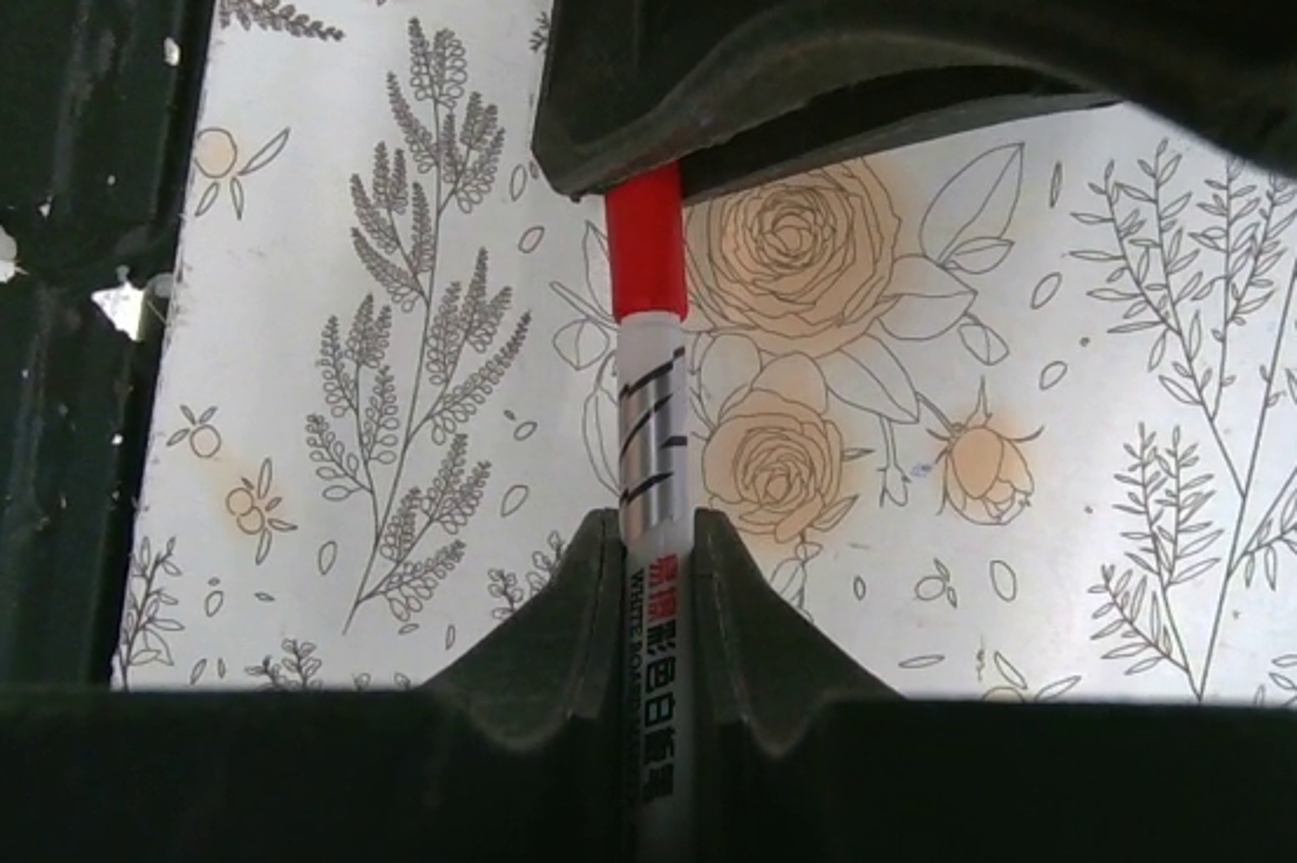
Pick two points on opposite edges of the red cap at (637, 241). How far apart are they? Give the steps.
Actual size ≈ 1.0 cm
Edge pixels: (611, 243), (681, 240)
Apparent size = √((681 - 611)² + (243 - 240)²) = 70 px
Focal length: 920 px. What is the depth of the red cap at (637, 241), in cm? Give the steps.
Depth = focal length × actual size / apparent size = 920 × 1.0 / 70 = 13.1 cm
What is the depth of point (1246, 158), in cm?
4.2
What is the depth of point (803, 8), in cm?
7.3
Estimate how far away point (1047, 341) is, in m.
0.17
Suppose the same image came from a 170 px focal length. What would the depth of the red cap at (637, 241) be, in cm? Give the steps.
Depth = focal length × actual size / apparent size = 170 × 1.0 / 70 = 2.4 cm
